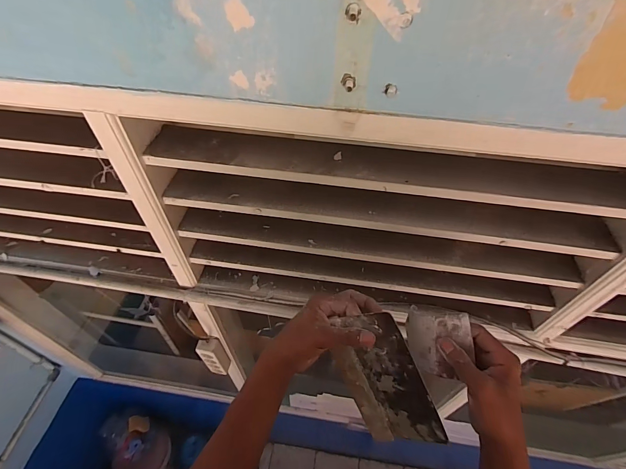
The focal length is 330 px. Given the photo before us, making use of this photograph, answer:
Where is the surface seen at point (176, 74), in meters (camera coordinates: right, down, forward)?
(-0.149, -0.175, 0.361)

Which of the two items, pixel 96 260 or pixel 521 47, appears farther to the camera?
pixel 96 260

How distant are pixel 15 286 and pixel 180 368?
111.3 cm

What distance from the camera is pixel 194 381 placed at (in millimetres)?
2068

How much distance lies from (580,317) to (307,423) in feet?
7.111

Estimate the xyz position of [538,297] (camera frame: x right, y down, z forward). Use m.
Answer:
(0.435, 0.121, 0.637)

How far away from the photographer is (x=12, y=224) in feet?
2.362

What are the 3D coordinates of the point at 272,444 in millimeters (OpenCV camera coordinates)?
(-284, 1470, 2312)

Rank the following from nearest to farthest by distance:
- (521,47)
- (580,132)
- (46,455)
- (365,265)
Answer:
1. (521,47)
2. (580,132)
3. (365,265)
4. (46,455)

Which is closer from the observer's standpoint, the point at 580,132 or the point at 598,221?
the point at 580,132

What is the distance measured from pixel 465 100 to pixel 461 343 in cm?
28.5

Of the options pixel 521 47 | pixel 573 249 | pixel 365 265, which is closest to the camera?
pixel 521 47

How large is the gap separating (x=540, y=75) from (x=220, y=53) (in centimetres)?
30.9

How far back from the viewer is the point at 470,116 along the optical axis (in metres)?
0.343

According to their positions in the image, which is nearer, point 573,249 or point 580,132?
point 580,132

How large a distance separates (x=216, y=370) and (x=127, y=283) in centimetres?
44.0

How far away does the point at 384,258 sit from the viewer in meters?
0.589

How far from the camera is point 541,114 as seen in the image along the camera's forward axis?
335mm

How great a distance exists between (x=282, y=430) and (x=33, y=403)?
1.493 meters

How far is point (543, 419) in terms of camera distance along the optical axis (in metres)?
1.550

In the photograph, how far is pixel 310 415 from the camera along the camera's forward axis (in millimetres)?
1541

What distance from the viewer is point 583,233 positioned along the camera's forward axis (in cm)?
50.6

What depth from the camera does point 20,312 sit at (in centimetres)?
123.7
